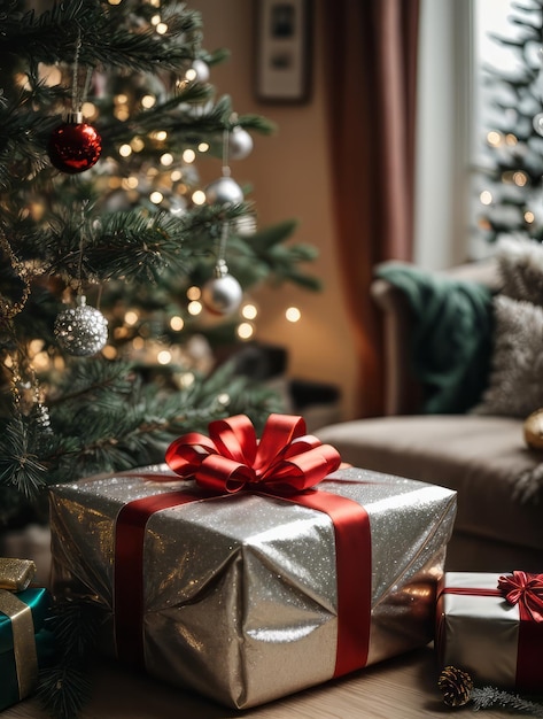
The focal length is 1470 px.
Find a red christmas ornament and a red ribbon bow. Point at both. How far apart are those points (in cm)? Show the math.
Red christmas ornament: at (75, 145), depth ≈ 160.1 cm
Red ribbon bow: at (253, 456), depth ≈ 163.6 cm
Difference across the image ≈ 39.2 cm
Depth difference = 163.6 - 160.1 = 3.5 cm
Total distance = sqrt(difference across the image^2 + depth difference^2) = sqrt(39.2^2 + 3.5^2) = 39.4 cm
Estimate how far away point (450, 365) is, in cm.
237.6
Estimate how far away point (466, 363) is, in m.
2.37
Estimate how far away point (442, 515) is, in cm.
159.7
